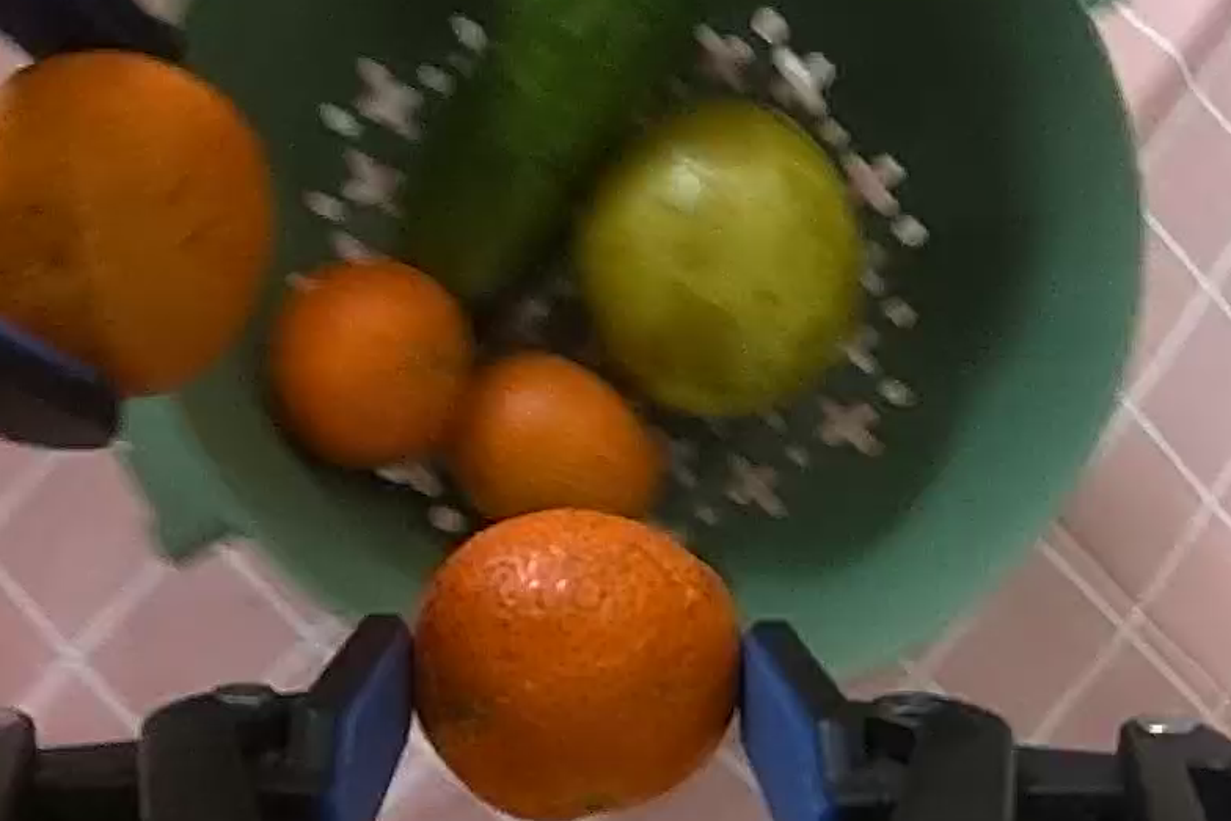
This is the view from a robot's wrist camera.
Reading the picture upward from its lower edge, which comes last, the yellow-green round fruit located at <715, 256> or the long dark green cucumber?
the long dark green cucumber
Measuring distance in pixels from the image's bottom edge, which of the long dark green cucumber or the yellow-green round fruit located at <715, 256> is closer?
the yellow-green round fruit
